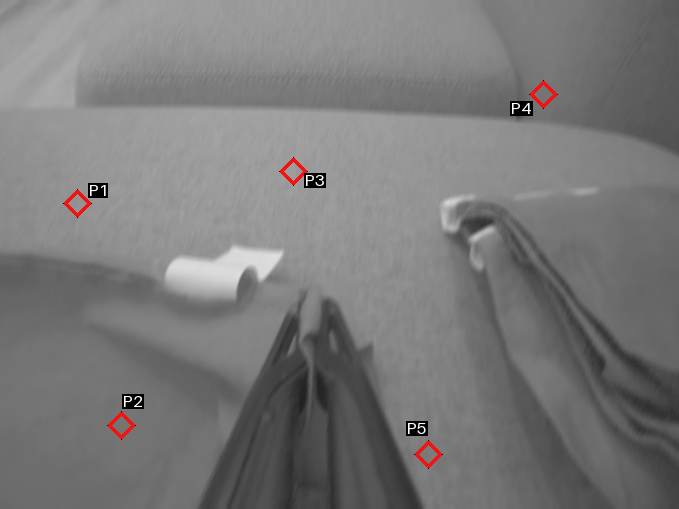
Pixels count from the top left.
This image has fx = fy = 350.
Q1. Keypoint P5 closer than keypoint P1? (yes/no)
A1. yes

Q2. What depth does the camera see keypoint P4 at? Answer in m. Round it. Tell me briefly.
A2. About 0.44 metres from the camera.

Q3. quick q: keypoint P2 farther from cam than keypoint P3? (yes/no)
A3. no

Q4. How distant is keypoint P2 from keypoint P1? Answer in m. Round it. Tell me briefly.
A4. Estimated: 0.13 metres.

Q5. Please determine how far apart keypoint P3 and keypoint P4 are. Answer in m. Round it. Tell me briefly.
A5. Roughly 0.37 metres in a straight line.

